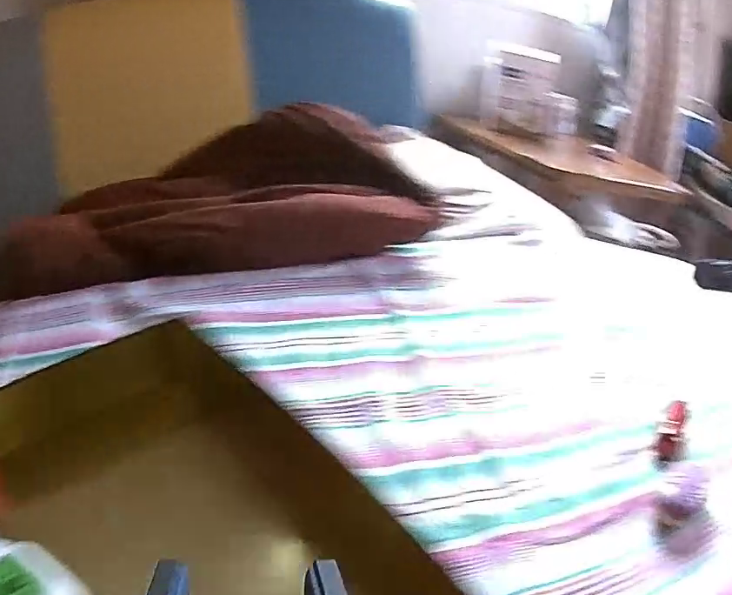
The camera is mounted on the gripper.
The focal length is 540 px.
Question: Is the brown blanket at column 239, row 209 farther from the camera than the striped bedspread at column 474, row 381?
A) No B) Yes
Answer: B)

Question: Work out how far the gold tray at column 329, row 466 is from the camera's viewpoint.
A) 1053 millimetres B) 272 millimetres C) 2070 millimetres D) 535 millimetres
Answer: B)

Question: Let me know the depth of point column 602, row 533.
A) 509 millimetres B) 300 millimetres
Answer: B)

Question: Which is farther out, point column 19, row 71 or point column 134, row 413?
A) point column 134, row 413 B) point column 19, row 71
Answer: B)

